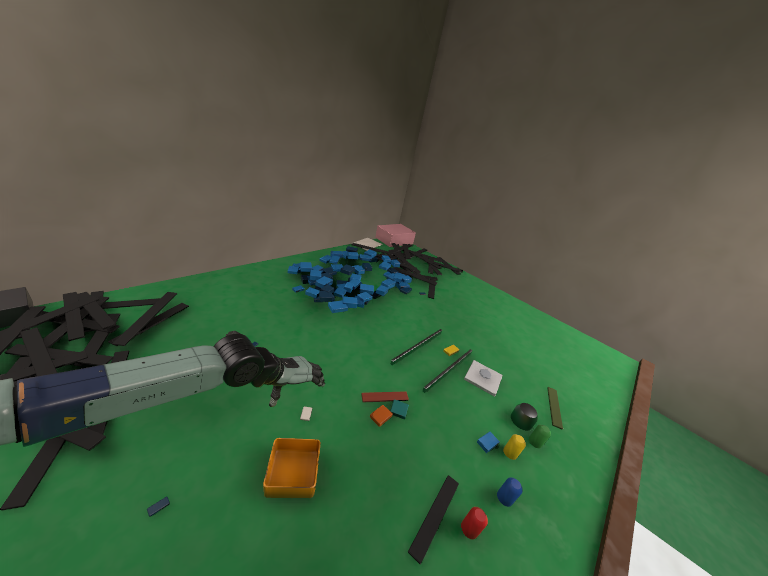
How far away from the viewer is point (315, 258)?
165.2cm

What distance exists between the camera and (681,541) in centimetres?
148.1

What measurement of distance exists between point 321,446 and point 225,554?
0.266 meters

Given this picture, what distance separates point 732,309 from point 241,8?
11.168 ft

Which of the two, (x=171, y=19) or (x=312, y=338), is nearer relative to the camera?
(x=312, y=338)

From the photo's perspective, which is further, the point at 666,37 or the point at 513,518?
the point at 666,37

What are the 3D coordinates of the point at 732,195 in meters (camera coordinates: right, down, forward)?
(2.056, -0.546, 1.740)

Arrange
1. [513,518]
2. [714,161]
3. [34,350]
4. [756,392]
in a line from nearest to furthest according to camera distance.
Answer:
1. [513,518]
2. [34,350]
3. [714,161]
4. [756,392]

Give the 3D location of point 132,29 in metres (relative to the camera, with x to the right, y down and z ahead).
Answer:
(-1.164, -1.196, 1.365)

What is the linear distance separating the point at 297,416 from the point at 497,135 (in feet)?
8.805

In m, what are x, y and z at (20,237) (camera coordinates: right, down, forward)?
(-1.758, -0.244, 1.426)

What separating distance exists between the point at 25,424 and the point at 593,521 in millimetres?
1101

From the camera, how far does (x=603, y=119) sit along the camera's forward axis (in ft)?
6.706

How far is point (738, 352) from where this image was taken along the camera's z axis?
188.5cm

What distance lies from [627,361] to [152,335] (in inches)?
76.66

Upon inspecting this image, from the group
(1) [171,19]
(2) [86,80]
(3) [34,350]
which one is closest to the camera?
(3) [34,350]

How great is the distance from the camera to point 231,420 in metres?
0.779

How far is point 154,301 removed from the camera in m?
1.098

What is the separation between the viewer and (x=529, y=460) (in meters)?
0.846

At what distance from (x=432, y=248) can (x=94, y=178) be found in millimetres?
2699

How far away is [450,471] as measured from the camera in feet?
2.543

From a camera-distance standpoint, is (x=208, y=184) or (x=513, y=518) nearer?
(x=513, y=518)

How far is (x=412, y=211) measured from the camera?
3.351 metres
